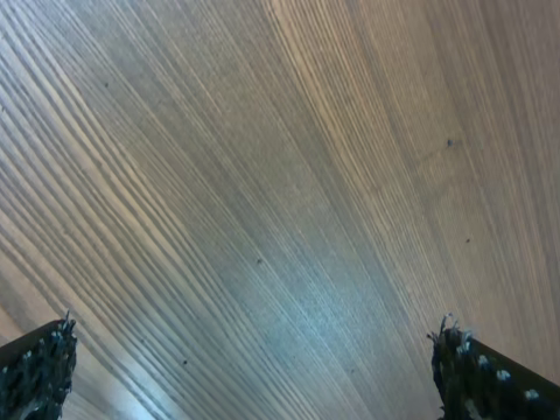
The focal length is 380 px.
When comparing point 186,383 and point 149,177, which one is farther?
point 186,383

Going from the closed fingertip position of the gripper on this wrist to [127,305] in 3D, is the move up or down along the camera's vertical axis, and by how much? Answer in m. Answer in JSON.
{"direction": "down", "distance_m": 0.037}

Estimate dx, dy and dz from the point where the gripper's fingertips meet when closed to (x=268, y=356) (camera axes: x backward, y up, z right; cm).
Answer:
(-24.1, -9.6, -0.4)

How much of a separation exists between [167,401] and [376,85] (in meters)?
0.308

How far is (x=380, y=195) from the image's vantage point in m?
0.308

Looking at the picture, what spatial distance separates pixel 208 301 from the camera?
0.972 feet

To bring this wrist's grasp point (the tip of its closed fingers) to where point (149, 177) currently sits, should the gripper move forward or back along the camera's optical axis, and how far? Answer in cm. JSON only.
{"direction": "forward", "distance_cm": 15.3}

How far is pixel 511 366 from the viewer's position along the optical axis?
74 millimetres

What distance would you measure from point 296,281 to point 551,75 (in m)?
0.265

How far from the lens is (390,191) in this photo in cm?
31.0

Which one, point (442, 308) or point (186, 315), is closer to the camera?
point (186, 315)

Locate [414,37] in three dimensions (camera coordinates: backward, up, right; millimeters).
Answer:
(-269, 120, 94)

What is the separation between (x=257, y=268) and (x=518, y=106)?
0.250m

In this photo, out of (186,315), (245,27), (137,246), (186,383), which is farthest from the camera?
(186,383)

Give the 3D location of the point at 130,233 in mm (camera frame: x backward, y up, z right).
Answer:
(-258, -17, -104)

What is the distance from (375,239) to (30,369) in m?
0.281

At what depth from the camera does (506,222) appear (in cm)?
36.2

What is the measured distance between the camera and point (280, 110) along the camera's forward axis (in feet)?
0.849

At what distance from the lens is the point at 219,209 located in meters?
0.271

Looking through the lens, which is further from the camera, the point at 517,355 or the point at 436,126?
the point at 517,355

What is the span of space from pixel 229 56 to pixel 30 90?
11.8 centimetres

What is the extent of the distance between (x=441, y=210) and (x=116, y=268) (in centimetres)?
26.9

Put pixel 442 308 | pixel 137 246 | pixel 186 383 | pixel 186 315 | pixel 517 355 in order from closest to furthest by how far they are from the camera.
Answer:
pixel 137 246 → pixel 186 315 → pixel 186 383 → pixel 442 308 → pixel 517 355

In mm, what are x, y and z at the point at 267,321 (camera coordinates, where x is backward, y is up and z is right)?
(-321, -95, -11)

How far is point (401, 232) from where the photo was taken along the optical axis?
0.329m

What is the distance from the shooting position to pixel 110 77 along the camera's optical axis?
220mm

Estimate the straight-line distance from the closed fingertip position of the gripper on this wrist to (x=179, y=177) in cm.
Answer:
18.0
